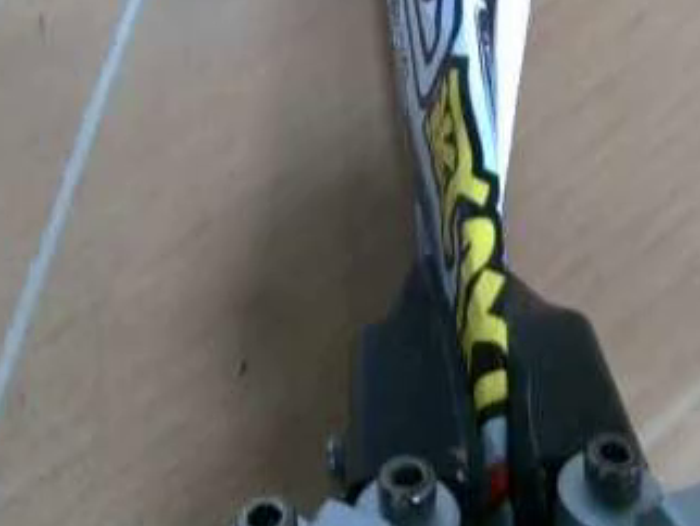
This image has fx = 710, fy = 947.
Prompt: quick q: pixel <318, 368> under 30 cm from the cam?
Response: yes

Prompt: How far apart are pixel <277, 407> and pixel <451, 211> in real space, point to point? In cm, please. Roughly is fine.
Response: 5 cm

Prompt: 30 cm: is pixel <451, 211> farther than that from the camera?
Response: no

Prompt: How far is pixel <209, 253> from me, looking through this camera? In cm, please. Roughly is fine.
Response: 15 cm

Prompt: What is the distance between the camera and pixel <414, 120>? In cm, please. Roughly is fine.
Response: 13 cm

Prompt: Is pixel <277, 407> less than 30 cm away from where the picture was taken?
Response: yes

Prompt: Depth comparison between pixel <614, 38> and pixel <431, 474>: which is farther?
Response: pixel <614, 38>

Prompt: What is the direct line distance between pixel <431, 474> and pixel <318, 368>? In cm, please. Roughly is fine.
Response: 5 cm

